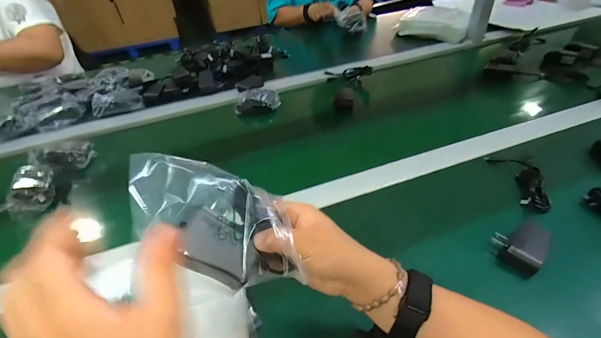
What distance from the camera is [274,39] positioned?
1.32 m

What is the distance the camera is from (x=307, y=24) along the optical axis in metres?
1.25

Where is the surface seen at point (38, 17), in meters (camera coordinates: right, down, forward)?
(-0.853, -0.494, 1.015)

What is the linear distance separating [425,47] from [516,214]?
789 millimetres

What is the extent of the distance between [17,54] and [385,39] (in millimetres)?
1329

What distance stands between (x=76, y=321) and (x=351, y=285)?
7.94 inches

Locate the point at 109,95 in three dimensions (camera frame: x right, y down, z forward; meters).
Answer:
(-0.504, -0.193, 0.819)

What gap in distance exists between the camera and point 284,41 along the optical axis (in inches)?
51.51

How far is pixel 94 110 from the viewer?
809 millimetres

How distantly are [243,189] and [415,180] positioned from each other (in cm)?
41.9

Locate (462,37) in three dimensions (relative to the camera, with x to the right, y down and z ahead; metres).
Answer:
(0.540, -0.439, 1.061)

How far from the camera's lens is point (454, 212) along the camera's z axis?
1.819ft

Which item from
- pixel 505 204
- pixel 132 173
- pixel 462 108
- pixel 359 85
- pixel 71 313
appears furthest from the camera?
pixel 462 108

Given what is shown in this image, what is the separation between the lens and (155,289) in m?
0.17

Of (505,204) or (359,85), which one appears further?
(359,85)

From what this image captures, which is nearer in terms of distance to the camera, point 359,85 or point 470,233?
point 470,233

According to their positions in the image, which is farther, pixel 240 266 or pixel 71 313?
pixel 240 266

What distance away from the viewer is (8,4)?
953 mm

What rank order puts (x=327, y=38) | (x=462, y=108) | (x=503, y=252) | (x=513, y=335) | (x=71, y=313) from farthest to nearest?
(x=327, y=38)
(x=462, y=108)
(x=503, y=252)
(x=513, y=335)
(x=71, y=313)

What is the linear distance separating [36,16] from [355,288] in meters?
1.31

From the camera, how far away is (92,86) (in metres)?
0.89

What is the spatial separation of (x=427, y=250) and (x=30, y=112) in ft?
3.27

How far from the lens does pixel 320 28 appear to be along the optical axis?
1224 mm
